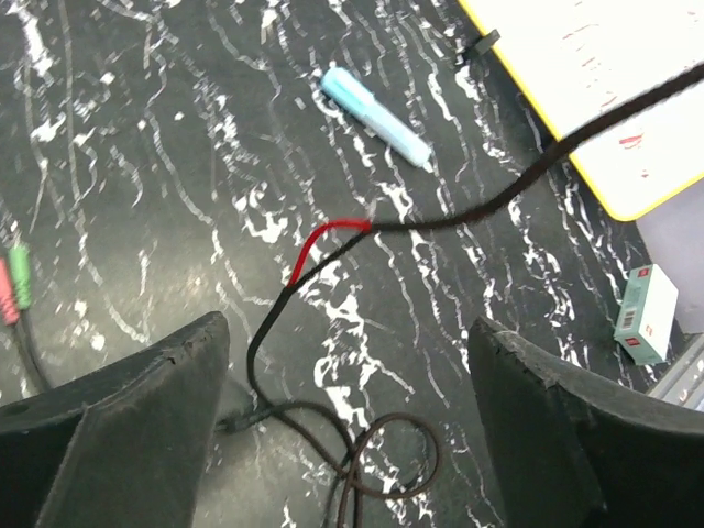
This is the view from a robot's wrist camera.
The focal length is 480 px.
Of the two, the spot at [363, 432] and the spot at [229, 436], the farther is the spot at [363, 432].
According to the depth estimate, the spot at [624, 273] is 60.6 centimeters from the camera.
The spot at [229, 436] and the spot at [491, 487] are 23.8 centimeters apart.
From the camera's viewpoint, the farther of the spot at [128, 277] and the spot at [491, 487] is the spot at [491, 487].
